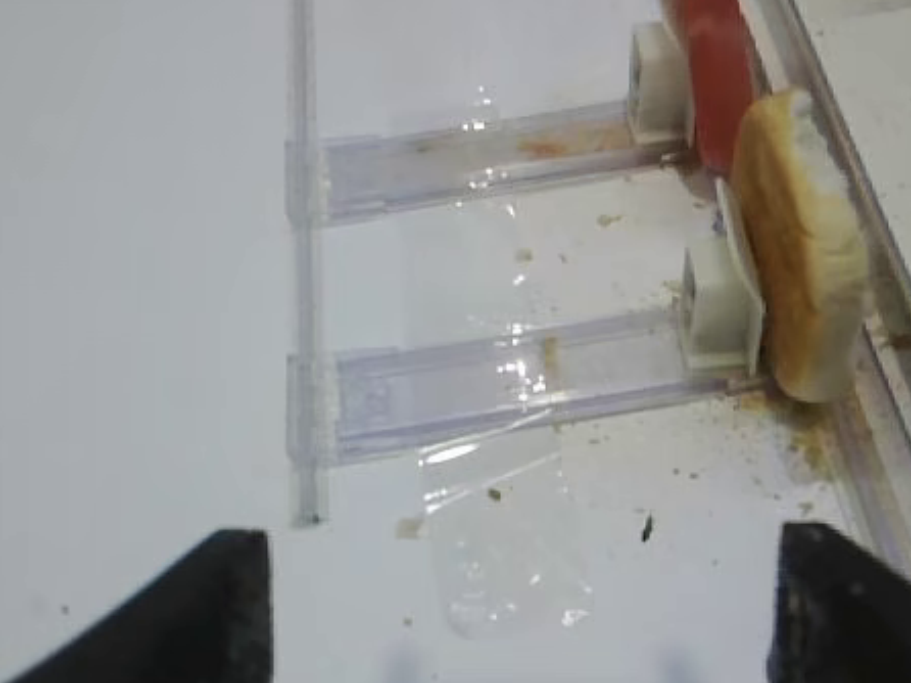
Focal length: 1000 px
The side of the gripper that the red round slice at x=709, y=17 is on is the right.
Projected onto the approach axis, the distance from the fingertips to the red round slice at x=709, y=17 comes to 24.3 centimetres.
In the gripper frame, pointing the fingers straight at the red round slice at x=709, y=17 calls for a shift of 6.5 centimetres right and 5.6 centimetres up.
